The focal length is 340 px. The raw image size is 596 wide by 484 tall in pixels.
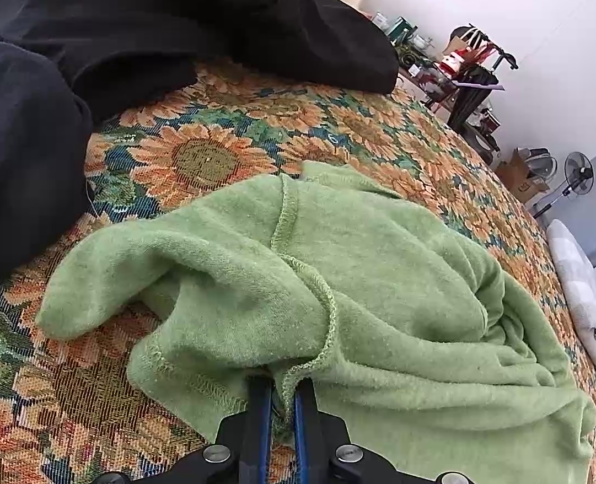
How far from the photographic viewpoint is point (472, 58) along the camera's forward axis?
1.532 m

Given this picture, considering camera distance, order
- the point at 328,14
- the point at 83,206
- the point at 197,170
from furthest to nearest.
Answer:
the point at 328,14 → the point at 197,170 → the point at 83,206

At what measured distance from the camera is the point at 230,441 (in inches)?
3.00

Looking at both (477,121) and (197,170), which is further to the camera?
(477,121)

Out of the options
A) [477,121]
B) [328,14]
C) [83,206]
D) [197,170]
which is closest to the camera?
[83,206]

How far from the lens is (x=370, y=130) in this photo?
1.035 feet

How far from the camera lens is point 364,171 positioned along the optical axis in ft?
0.869

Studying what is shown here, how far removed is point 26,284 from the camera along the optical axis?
110mm

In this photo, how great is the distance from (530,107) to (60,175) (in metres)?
3.049

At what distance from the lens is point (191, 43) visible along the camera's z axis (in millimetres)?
202

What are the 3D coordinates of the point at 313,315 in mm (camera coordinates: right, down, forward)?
(5, 24, 107)

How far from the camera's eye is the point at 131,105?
18.9 cm

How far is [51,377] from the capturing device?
0.097 m

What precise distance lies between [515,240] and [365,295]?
0.378 m

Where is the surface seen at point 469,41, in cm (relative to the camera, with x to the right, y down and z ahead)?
(99.7, -122.4, 153.5)

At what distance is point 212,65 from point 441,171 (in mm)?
260

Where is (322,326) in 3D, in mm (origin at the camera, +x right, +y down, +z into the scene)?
(8, 28, 108)

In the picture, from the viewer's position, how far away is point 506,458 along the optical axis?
0.161 metres

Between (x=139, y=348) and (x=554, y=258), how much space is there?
27.38 inches

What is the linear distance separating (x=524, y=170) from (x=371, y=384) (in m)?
2.939

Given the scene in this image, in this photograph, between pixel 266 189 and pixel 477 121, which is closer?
pixel 266 189

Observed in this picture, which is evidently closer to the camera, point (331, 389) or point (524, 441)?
point (331, 389)

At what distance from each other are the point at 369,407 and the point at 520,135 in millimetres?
3061
